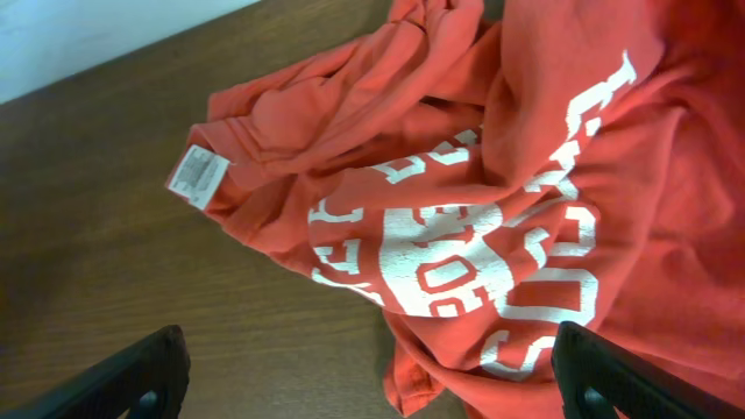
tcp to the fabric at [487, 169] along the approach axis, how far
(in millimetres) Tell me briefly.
113 mm along the approach axis.

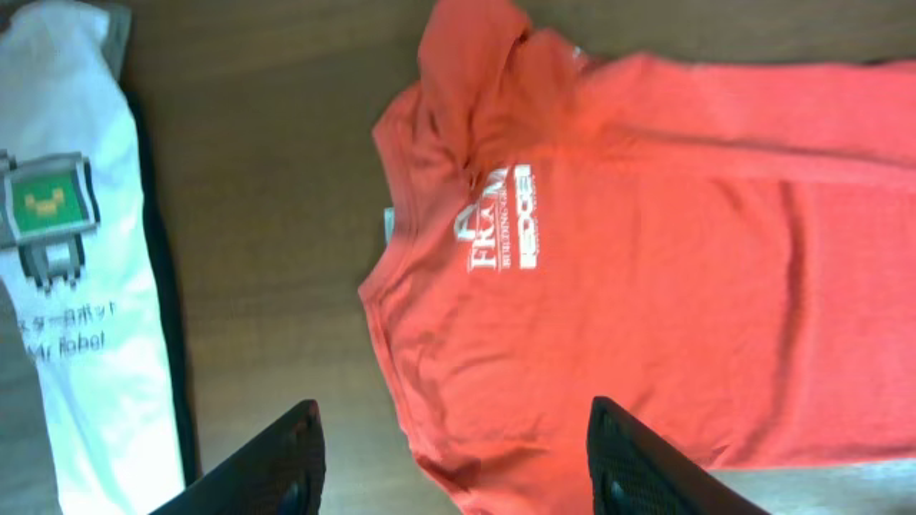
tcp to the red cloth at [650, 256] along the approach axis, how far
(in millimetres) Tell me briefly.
319 mm along the approach axis.

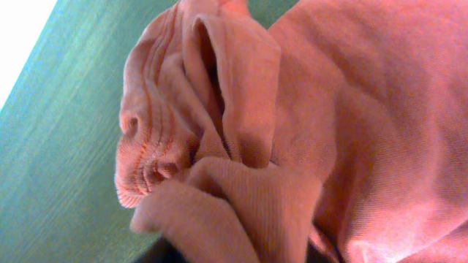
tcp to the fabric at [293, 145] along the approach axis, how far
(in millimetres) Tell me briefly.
48 mm along the approach axis.

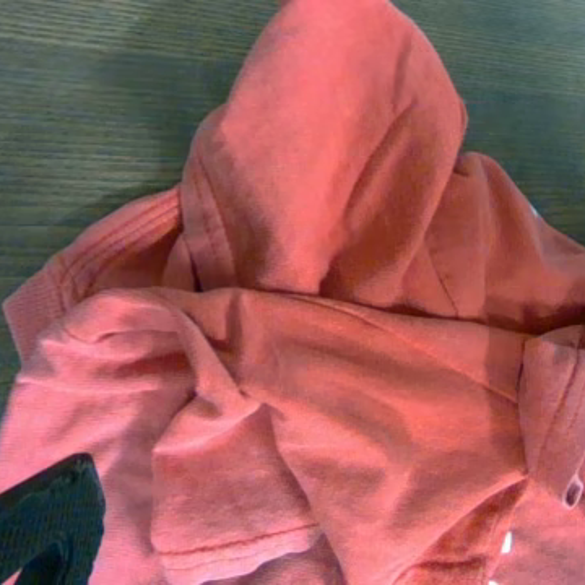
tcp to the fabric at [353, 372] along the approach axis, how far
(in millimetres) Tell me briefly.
80 mm along the approach axis.

